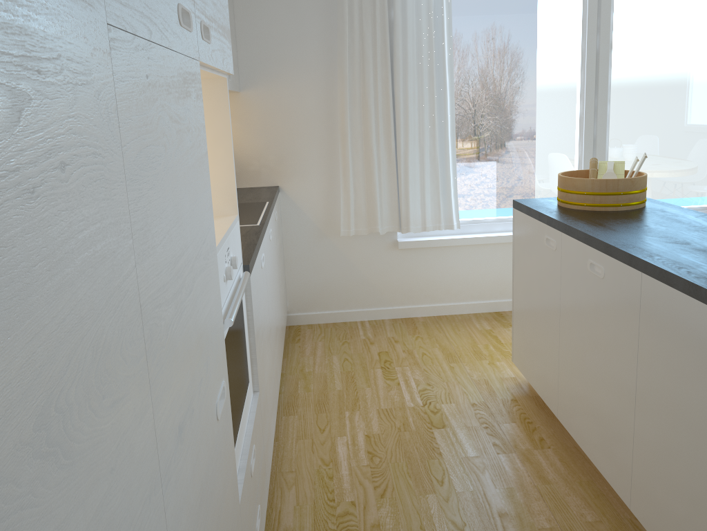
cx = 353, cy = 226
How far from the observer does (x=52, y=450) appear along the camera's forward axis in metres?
0.50

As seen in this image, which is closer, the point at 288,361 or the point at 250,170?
the point at 288,361

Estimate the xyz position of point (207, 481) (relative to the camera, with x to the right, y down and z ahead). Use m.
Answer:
(-0.27, 0.46, 1.12)

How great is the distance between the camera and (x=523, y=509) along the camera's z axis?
2.18 m

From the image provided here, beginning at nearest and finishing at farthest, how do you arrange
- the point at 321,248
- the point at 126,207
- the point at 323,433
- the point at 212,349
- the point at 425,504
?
the point at 126,207, the point at 212,349, the point at 425,504, the point at 323,433, the point at 321,248

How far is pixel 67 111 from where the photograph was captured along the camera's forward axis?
22.4 inches

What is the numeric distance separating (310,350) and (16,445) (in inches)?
130

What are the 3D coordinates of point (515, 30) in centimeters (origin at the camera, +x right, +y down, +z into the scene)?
(105, -127, 396)

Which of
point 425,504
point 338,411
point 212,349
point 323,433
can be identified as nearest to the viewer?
point 212,349

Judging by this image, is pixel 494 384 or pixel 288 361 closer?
pixel 494 384

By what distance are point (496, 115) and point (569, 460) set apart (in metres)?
2.31

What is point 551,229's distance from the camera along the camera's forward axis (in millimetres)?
2546

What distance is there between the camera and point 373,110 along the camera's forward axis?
382 centimetres

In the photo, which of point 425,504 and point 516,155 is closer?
point 425,504

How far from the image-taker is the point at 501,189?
4.15 m

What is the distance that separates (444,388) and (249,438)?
1.57 meters

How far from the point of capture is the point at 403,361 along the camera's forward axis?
3.47 metres

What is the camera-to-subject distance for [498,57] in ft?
13.1

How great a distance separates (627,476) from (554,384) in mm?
618

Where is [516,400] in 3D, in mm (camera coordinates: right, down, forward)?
(794, 844, 2971)

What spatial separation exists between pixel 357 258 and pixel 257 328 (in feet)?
6.55

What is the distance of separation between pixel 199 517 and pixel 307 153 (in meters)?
3.05

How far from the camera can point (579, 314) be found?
7.59ft
